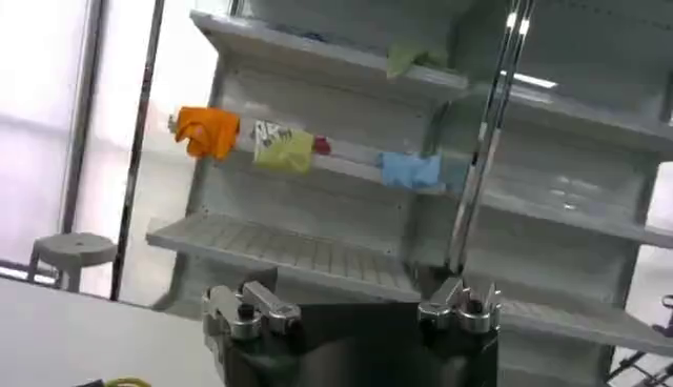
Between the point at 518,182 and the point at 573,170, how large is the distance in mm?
249

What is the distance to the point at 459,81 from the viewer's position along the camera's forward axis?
109.5 cm

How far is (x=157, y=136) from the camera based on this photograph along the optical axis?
166.0 cm

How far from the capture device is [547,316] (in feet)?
3.867

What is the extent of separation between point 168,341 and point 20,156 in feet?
6.099

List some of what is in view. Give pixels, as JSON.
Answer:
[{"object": "window", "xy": [42, 137]}]

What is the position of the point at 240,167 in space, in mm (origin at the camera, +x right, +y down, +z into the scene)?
(-418, -135, 1450)

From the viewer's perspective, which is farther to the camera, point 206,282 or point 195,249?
point 206,282

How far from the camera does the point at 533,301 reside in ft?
4.308

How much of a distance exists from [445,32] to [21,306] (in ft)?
4.973

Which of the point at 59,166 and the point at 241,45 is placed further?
the point at 59,166

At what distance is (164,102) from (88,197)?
621mm

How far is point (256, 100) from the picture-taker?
1.438 m

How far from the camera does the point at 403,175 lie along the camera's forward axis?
108.7 cm

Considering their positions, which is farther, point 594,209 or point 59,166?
point 59,166

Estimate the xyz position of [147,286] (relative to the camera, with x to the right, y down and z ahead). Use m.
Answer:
(-0.822, 0.368, 1.473)

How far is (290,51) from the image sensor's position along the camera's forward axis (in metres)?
1.113

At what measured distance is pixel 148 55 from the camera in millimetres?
939
